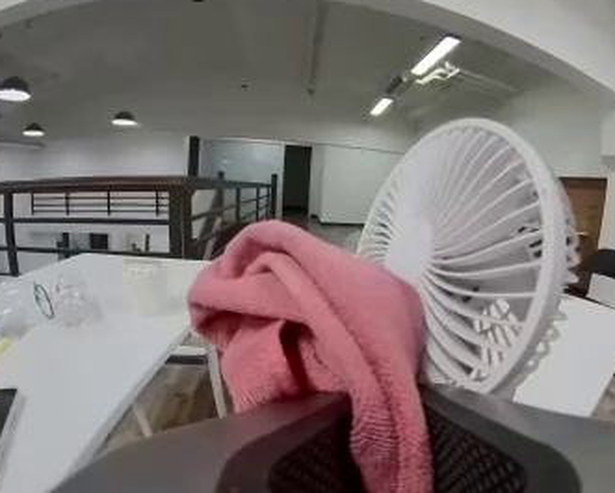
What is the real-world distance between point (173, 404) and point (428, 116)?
252.70 inches

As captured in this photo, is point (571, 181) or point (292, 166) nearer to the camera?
point (571, 181)

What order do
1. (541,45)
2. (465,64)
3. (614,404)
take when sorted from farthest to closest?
(465,64) → (541,45) → (614,404)

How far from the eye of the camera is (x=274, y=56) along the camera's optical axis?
15.099 ft

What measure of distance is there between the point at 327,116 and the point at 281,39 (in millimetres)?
2076

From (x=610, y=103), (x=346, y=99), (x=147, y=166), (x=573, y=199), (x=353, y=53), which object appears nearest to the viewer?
(x=610, y=103)

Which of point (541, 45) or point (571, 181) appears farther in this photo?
point (571, 181)

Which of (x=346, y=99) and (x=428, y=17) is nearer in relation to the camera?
(x=428, y=17)

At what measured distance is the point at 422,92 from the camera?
4.53 meters

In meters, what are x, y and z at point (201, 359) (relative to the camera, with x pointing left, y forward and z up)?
(0.595, 1.491, -0.608)

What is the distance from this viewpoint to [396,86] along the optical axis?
390.5 cm

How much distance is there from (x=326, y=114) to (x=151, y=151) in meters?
4.24

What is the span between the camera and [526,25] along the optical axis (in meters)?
1.15

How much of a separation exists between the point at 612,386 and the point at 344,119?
6.13 metres

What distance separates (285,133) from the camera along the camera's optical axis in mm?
5951

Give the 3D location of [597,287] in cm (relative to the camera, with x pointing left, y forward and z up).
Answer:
(-289.8, 183.9, -46.3)

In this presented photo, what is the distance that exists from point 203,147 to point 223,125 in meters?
1.06

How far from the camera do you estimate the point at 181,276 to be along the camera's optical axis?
693mm

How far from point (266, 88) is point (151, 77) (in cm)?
240.4

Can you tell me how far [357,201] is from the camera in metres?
6.04

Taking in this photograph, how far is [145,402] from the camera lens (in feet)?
3.93

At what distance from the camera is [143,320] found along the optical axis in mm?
456

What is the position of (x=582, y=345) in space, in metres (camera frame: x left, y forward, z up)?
(-0.481, 0.329, -0.191)
